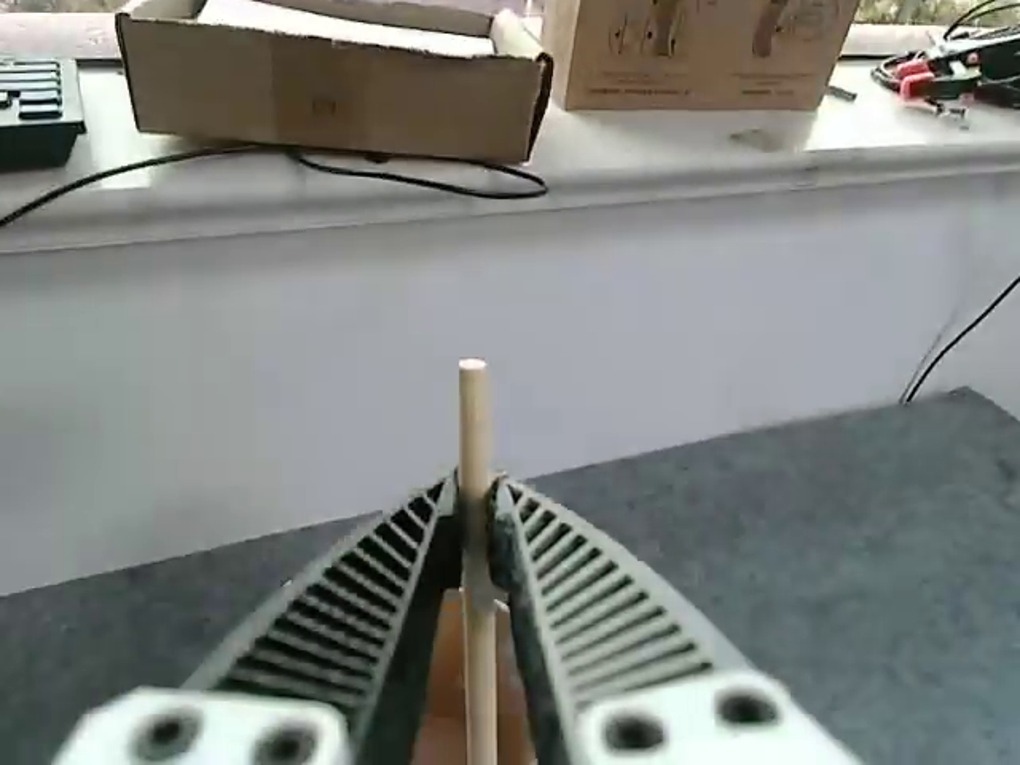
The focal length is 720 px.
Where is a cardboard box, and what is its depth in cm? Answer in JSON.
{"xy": [327, 82], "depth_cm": 33.6}
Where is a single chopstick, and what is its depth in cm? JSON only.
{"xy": [474, 418], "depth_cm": 13.2}
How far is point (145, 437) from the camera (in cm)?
42.5
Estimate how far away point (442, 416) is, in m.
0.494
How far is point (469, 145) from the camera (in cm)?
36.5
